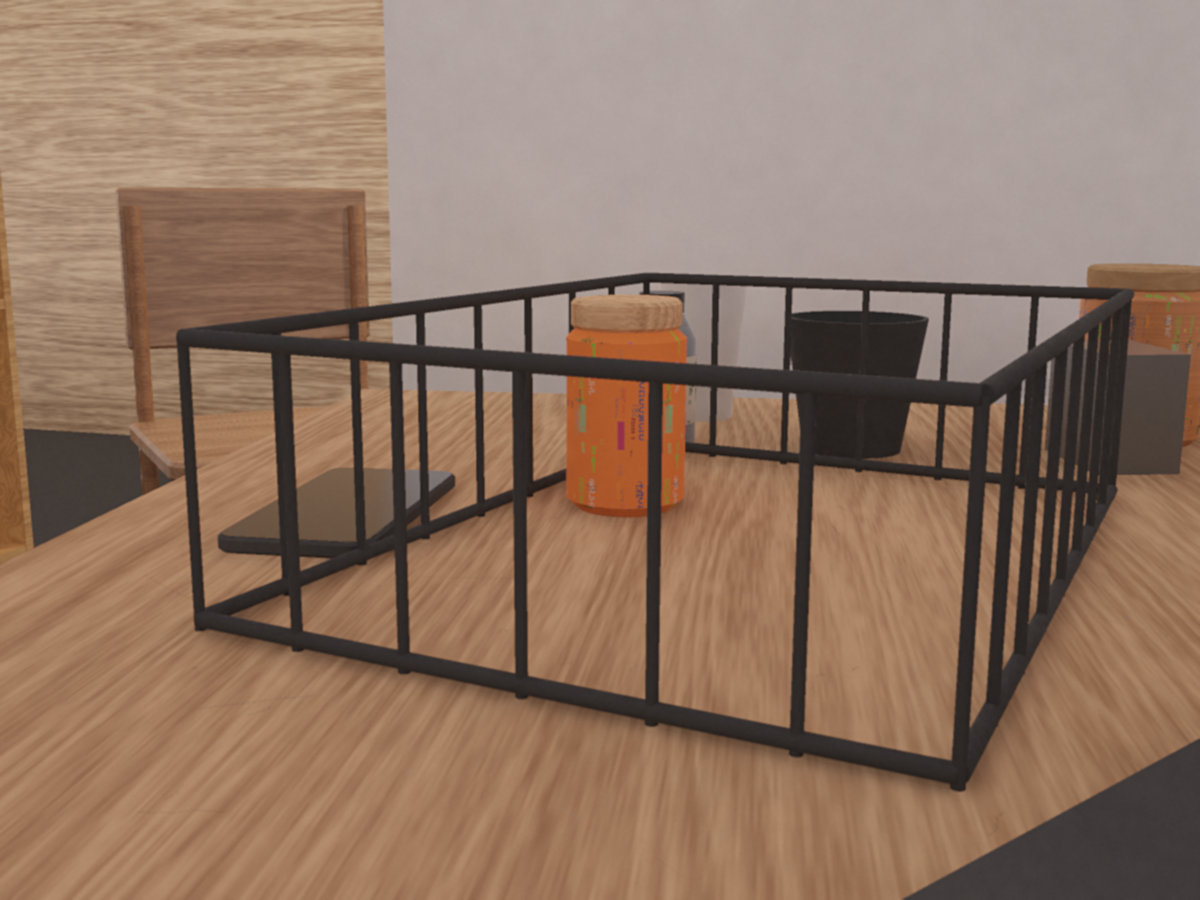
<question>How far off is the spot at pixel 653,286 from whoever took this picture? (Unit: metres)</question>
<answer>~1.165 meters</answer>
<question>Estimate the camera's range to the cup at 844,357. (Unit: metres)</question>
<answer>~0.783 meters</answer>
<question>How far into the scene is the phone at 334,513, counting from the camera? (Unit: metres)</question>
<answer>~0.628 meters</answer>
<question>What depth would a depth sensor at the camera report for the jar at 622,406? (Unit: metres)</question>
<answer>~0.638 meters</answer>
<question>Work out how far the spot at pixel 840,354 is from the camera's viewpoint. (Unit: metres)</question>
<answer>~0.783 meters</answer>
